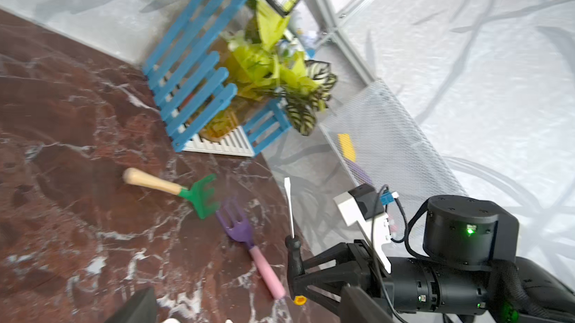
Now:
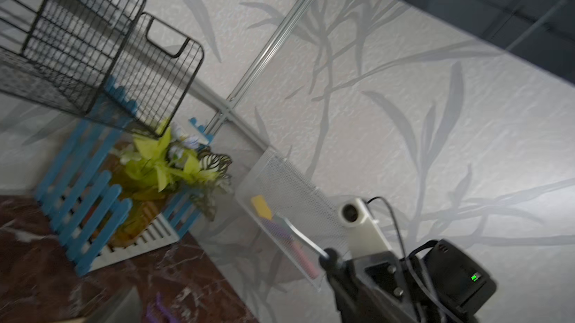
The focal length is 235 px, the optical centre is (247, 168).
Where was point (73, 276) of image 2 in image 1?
[170, 150]
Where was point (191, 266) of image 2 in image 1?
[261, 183]
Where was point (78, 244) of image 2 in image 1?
[176, 124]
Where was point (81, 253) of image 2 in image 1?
[178, 132]
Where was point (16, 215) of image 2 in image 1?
[129, 81]
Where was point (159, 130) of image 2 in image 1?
[286, 7]
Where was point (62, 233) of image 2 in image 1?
[164, 109]
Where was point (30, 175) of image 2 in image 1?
[141, 49]
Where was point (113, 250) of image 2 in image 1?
[202, 140]
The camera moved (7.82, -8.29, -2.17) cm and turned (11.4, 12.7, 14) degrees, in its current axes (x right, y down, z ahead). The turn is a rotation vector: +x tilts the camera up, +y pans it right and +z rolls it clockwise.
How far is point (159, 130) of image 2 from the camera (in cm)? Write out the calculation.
Same point in image 1: (286, 7)
Lens distortion: small, but non-square pixels can throw off triangulation
Depth by eye: about 39.3 cm
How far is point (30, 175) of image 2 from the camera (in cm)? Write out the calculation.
Same point in image 1: (141, 49)
Lens distortion: small, but non-square pixels can throw off triangulation
Depth by eye: about 49.7 cm
